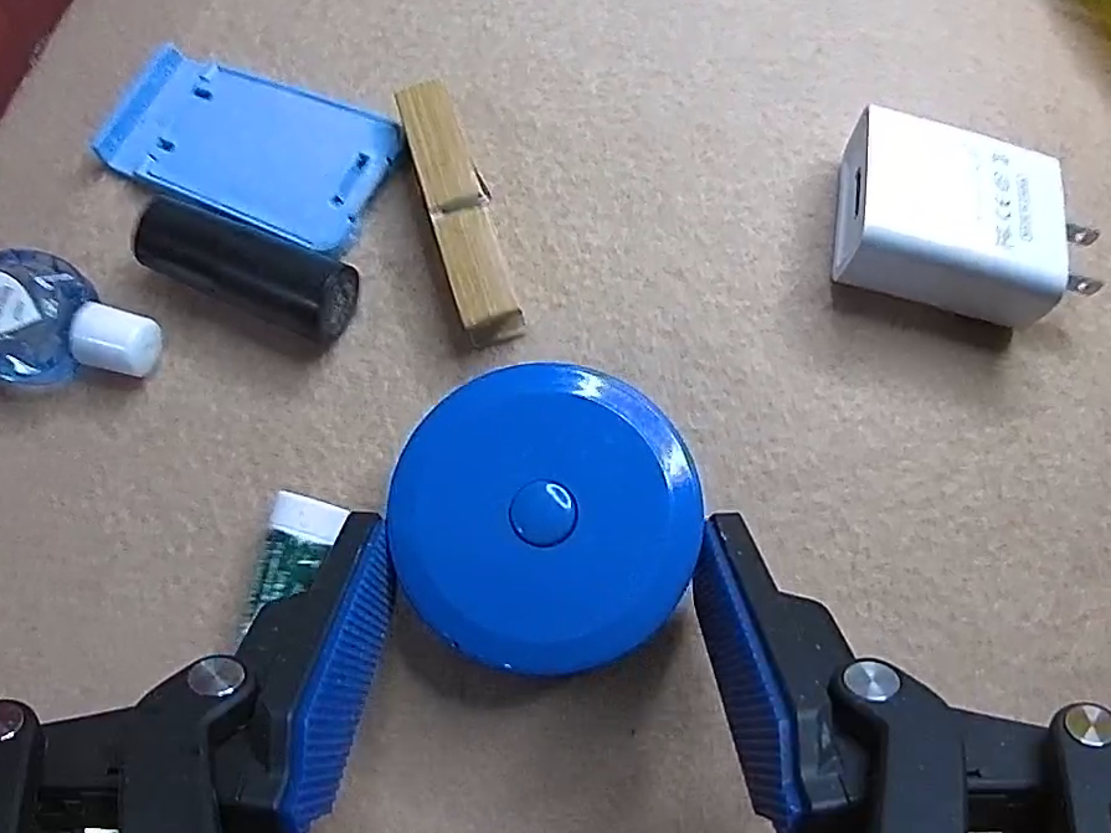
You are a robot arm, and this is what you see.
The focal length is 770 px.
the round blue tape measure grip opening (centimetres)	5.2
the white charger camera distance (centimetres)	13.1
